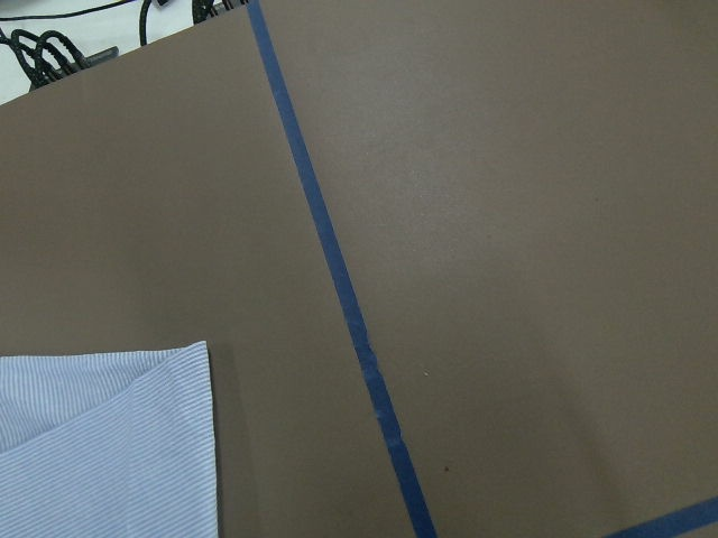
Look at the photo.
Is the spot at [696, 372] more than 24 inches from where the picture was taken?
No.
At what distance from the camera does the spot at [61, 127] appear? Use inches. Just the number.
14.9
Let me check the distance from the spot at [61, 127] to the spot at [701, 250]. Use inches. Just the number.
16.8
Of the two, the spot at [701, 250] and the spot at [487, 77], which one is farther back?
spot at [487, 77]
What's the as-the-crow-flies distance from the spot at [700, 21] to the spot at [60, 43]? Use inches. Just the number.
20.2
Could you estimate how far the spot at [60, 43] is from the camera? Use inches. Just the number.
18.6
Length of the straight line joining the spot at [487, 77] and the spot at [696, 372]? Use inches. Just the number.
8.3
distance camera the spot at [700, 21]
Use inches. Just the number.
12.8
